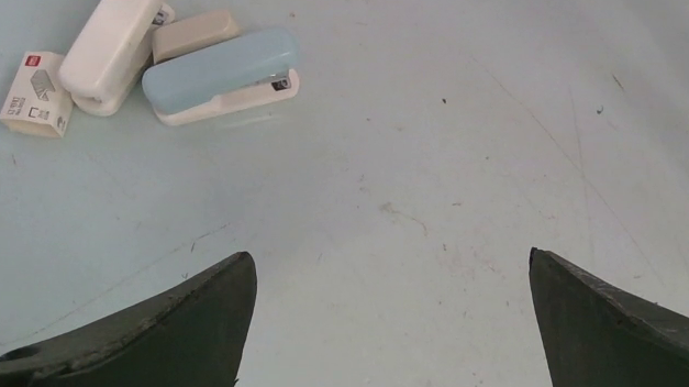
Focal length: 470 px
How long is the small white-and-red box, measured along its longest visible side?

~2.3 inches

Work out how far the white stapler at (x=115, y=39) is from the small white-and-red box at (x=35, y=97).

~2.5 inches

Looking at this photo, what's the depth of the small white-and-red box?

~11.9 inches

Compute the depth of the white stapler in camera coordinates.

~12.1 inches

